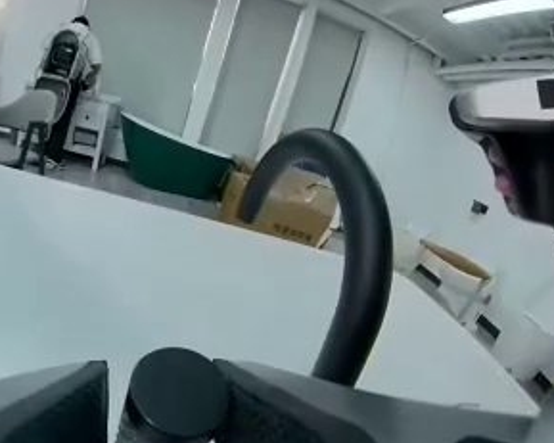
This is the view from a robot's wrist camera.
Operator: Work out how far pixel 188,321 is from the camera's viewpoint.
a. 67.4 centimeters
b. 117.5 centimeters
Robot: a
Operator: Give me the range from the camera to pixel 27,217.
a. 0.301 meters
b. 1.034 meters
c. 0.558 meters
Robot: c
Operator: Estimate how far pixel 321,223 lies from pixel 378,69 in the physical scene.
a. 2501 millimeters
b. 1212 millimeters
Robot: a
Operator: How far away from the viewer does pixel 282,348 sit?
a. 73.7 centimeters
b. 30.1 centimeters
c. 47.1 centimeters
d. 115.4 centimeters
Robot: a
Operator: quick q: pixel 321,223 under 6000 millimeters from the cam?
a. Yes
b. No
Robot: a
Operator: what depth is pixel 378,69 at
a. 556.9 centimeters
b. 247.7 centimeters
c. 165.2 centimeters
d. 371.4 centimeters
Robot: d
